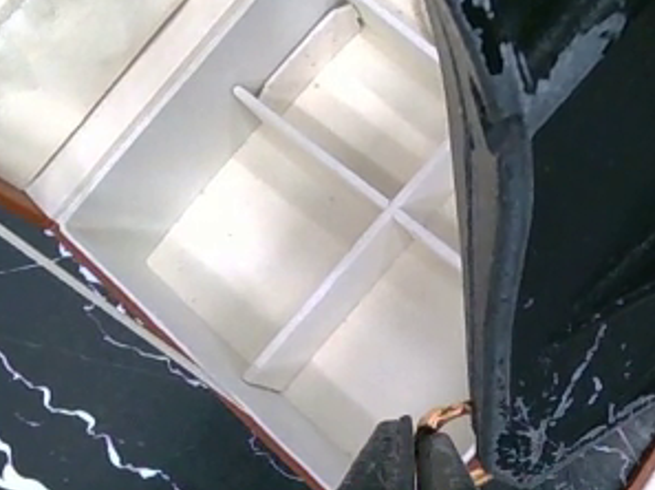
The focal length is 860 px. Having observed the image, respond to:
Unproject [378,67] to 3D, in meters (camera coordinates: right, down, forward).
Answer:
(0.022, -0.072, 0.362)

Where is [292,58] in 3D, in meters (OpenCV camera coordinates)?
(-0.013, -0.073, 0.354)

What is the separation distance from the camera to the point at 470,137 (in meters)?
0.105

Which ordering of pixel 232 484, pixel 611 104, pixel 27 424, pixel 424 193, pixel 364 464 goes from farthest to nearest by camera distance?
pixel 27 424 > pixel 232 484 > pixel 424 193 > pixel 364 464 > pixel 611 104

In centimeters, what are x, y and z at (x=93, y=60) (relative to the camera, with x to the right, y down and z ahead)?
(-8.0, -6.3, 31.9)

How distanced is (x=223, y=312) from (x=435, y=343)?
0.088 m

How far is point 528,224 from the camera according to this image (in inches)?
3.98

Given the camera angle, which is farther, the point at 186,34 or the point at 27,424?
the point at 27,424

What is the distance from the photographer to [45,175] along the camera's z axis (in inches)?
12.98

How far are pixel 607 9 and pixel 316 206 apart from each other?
277 mm

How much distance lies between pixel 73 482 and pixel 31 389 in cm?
4.5

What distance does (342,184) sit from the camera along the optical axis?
1.158 ft

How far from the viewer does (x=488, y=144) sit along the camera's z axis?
3.65 inches

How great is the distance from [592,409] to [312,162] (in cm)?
23.8

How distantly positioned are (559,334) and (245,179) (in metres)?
0.258

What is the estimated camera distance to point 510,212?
3.87 inches

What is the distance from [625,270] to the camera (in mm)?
114

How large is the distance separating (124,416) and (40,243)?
0.087 meters

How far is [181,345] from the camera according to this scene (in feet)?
0.966

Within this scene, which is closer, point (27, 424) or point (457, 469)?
point (457, 469)

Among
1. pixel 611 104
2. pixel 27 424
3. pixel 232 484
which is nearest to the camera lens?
pixel 611 104

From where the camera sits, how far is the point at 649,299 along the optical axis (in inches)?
4.52

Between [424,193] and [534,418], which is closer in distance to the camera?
[534,418]
